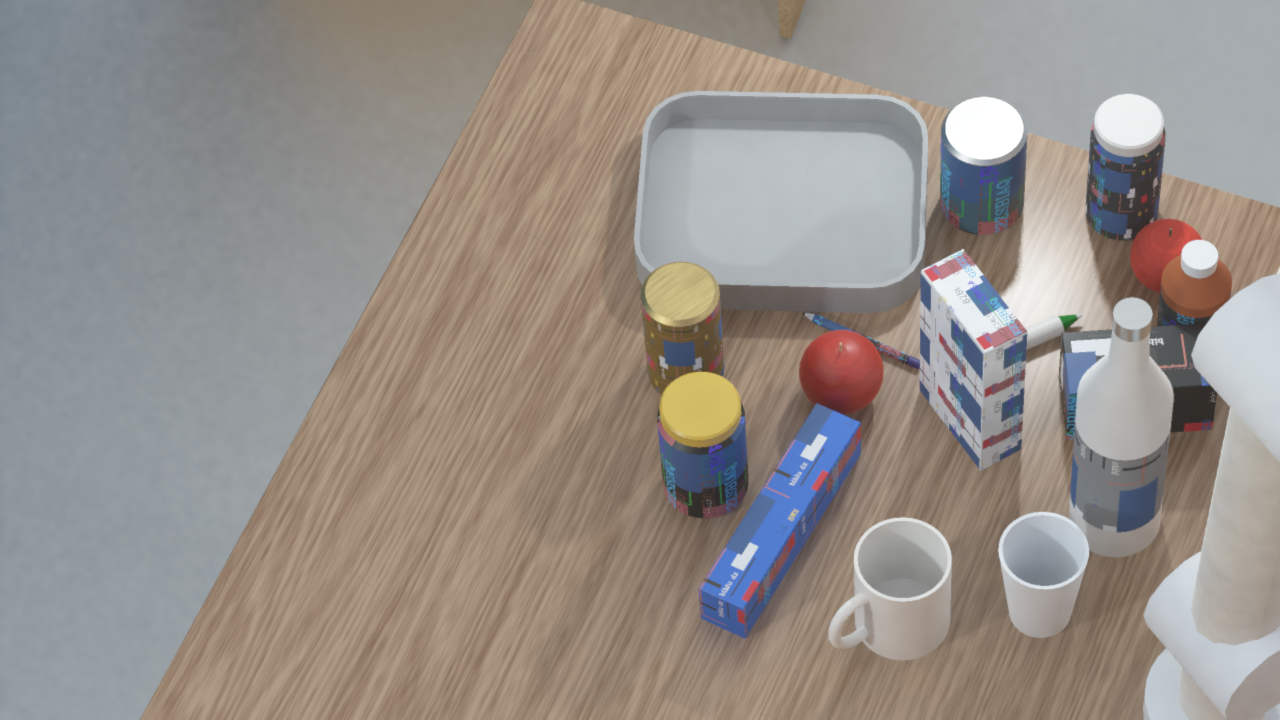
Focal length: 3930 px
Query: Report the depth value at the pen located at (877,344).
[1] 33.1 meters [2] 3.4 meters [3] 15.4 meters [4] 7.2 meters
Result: [2] 3.4 meters
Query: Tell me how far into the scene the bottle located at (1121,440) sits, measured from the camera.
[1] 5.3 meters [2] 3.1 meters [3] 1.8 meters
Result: [2] 3.1 meters
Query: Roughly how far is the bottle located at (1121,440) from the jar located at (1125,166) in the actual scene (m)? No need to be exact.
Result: 0.3 meters
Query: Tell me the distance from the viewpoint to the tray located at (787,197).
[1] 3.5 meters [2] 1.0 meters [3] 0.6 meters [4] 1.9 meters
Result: [1] 3.5 meters
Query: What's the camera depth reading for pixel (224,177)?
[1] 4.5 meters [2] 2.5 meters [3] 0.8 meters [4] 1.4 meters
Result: [1] 4.5 meters
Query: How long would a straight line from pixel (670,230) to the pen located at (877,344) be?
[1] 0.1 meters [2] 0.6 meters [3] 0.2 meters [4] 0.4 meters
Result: [3] 0.2 meters
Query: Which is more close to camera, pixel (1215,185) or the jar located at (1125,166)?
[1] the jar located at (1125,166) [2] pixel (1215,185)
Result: [1] the jar located at (1125,166)
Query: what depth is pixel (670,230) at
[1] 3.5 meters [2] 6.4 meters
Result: [1] 3.5 meters
